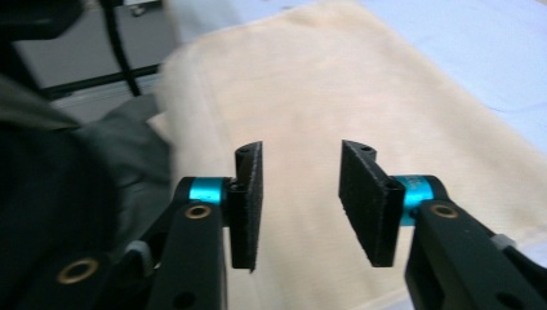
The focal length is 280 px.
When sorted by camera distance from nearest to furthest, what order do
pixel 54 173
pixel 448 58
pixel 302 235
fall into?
pixel 302 235 → pixel 54 173 → pixel 448 58

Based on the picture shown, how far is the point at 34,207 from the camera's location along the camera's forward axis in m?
0.243

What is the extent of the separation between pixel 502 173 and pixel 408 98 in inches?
4.19

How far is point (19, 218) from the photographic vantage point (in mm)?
235

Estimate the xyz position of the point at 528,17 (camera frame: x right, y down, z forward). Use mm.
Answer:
(341, -183, 374)

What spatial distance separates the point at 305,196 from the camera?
0.222 metres

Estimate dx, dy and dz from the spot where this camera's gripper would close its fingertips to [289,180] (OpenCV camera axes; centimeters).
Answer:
(0.5, 1.5, 12.1)

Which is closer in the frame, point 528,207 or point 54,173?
point 528,207

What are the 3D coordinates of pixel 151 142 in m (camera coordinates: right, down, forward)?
(-0.152, -0.015, 0.350)

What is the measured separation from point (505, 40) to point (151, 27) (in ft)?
5.935

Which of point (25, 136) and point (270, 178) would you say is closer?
point (270, 178)

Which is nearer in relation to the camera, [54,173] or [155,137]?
[54,173]

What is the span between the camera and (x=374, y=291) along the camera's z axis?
178 millimetres

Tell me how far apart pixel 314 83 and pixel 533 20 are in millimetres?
319

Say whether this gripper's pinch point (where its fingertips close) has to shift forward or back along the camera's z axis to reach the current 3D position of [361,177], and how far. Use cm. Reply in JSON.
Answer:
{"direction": "back", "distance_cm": 2.3}

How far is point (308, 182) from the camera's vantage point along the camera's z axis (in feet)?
0.757

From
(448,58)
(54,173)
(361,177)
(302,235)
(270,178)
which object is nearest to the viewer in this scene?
(361,177)

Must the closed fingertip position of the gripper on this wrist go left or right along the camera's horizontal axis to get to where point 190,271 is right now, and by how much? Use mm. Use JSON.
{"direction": "left", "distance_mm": 23}

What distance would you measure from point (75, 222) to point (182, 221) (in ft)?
0.833

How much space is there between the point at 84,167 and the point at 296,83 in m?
0.246

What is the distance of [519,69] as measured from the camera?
307 mm

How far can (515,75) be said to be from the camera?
301 millimetres

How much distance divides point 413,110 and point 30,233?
35.9cm

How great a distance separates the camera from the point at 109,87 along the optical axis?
128.4cm

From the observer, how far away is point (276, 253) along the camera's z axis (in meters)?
0.196

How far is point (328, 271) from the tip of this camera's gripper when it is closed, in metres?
0.107

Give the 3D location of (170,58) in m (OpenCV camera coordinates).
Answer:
(-0.131, -0.122, 0.357)
